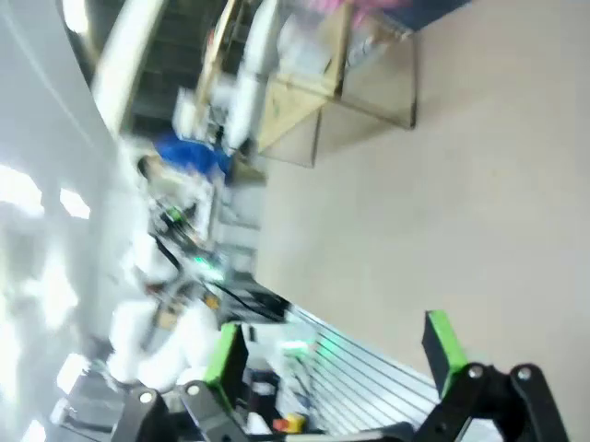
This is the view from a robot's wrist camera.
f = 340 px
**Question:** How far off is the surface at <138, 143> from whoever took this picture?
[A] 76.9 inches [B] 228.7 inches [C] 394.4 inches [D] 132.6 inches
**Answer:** B

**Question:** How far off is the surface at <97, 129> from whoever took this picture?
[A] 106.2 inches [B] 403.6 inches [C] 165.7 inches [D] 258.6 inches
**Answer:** C

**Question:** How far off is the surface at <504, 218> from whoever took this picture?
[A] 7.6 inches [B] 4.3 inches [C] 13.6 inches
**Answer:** C

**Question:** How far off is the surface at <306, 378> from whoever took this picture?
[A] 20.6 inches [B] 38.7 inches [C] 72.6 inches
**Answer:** B

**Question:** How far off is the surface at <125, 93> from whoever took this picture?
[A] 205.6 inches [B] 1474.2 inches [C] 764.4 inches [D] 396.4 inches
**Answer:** A

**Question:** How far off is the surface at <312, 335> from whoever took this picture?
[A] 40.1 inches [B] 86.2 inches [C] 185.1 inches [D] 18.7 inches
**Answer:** A

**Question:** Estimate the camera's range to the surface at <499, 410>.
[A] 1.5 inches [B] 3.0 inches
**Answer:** B

